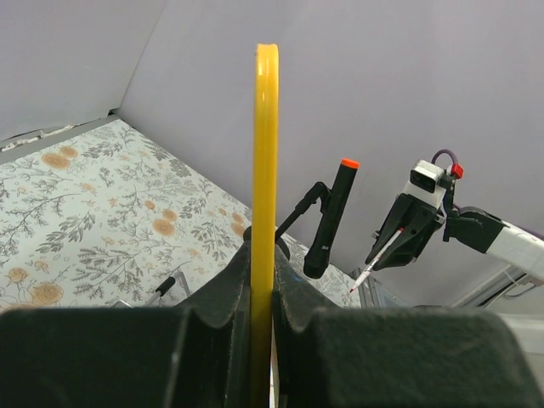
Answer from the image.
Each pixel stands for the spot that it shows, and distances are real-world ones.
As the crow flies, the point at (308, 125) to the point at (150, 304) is 51.1 cm.
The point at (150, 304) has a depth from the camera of 44.6 cm.
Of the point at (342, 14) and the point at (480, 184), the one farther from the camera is the point at (480, 184).
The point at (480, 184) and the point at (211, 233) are 61.7 cm apart.
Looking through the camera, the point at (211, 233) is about 64.6 cm away.
